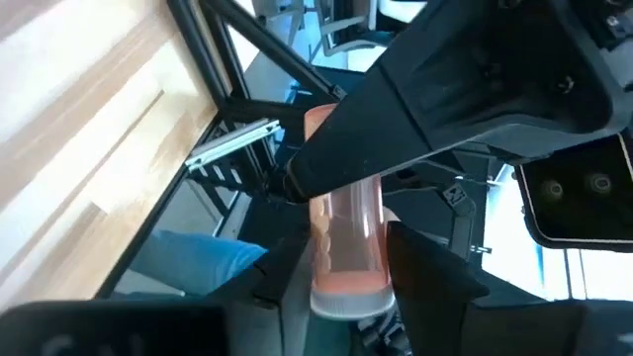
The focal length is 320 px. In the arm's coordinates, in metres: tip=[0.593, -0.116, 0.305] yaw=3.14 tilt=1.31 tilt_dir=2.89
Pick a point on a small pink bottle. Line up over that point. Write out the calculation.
Small pink bottle: pixel (352, 292)
Going straight down, the gripper lands: left of the image
Error right in the image ≈ -0.019 m (measured parallel to the ground, though from here the point appears right of the landing spot)
Error up in the image ≈ -0.004 m
Image right, in the arm's axes = (cos(yaw), sin(yaw)) = (cos(3.14), sin(3.14)) = (-1.000, 0.002)
Image up, in the arm's axes = (-sin(yaw), cos(yaw)) = (-0.002, -1.000)
Move = error right × image right + error up × image up = -0.019 × (-1.000, 0.002) + (-0.004) × (-0.002, -1.000) = (0.019, 0.004) m
Target = tip + move = (0.593, -0.116) + (0.019, 0.004) = (0.612, -0.112) m
Distance to move = √(0.019² + 0.004²) = 0.019 m
Already lined up (within 0.02 m)? 0.019 < 0.02, so yes
